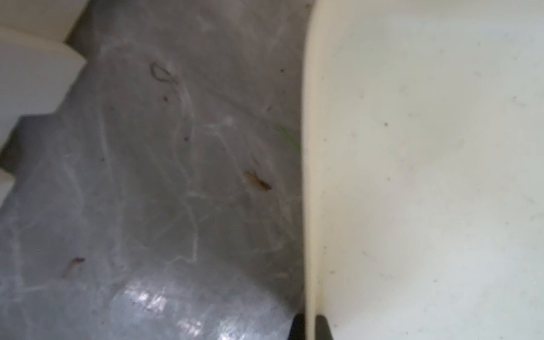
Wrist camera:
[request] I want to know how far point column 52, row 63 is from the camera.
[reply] about 7.1 centimeters
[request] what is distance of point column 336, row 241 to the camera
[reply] about 8.9 centimeters
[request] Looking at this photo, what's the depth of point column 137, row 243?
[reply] about 9.1 centimeters
